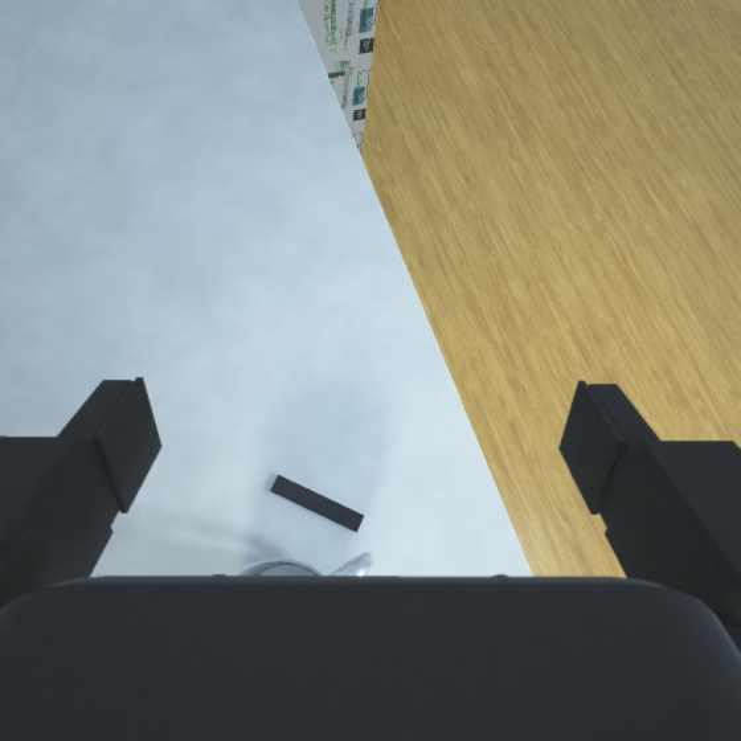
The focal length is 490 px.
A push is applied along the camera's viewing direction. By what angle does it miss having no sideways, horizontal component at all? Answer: about 20 deg
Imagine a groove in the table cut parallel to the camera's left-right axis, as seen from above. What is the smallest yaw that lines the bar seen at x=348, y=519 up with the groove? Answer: about 24 deg
